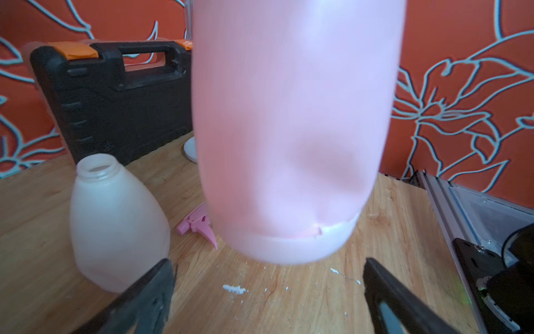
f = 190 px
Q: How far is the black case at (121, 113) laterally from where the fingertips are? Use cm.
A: 24.3cm left.
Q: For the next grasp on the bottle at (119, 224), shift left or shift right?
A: Left!
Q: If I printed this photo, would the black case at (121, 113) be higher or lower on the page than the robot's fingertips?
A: In the photo, the black case at (121, 113) appears higher than the robot's fingertips.
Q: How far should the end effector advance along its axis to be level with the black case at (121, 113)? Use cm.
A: 24.3cm or so.
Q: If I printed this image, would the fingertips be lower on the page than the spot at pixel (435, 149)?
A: Yes.
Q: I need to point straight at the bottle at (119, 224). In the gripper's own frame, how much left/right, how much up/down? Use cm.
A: You'd move 13.8cm left and 3.7cm down.
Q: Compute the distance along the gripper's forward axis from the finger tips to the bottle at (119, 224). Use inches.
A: 2.6in in the pointing direction.
